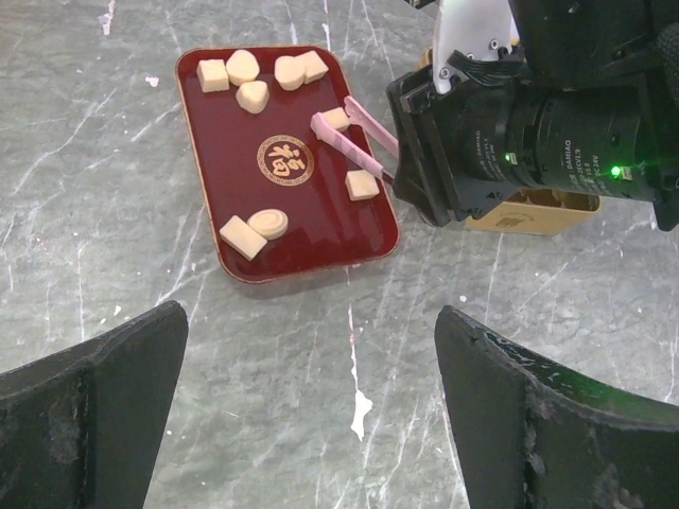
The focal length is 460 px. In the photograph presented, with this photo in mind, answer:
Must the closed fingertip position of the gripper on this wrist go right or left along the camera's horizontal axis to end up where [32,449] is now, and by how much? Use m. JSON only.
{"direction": "left", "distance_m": 0.038}

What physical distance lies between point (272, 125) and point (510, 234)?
0.901ft

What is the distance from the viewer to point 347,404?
1.248 feet

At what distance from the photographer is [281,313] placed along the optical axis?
1.279 feet

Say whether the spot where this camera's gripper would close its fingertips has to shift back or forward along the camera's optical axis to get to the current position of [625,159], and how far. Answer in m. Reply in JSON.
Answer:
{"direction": "forward", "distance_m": 0.043}

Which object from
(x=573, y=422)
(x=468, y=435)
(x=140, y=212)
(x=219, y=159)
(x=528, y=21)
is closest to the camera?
(x=573, y=422)

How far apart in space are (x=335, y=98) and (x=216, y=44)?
0.13 m

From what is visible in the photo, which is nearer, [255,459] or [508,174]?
[508,174]

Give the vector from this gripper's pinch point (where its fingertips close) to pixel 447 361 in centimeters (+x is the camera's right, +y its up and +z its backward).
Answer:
(4.1, -1.3, 1.5)

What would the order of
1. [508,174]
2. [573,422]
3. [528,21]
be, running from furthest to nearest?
[508,174]
[528,21]
[573,422]

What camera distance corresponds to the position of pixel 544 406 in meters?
0.07

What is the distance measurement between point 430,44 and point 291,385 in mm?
436

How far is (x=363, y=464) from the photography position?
14.46 inches

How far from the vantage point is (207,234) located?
39.4 cm

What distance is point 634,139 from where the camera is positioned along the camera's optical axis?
7.32 inches

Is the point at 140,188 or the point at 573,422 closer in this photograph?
the point at 573,422

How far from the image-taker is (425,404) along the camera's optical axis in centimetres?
40.1

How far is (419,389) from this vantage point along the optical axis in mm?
404

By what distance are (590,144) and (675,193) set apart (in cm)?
4.2

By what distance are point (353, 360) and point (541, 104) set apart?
252 millimetres

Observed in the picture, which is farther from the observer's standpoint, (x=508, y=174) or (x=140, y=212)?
(x=140, y=212)

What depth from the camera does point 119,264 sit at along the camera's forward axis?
14.31 inches

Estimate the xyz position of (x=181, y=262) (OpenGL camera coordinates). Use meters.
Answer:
(-0.132, -0.007, -0.380)

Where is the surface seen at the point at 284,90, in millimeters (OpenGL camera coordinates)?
(-56, 167, -466)

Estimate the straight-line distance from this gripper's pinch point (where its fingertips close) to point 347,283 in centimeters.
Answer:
27.0

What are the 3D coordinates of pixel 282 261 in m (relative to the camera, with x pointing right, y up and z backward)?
(-0.050, -0.006, -0.404)

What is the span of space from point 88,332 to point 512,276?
39.6 centimetres
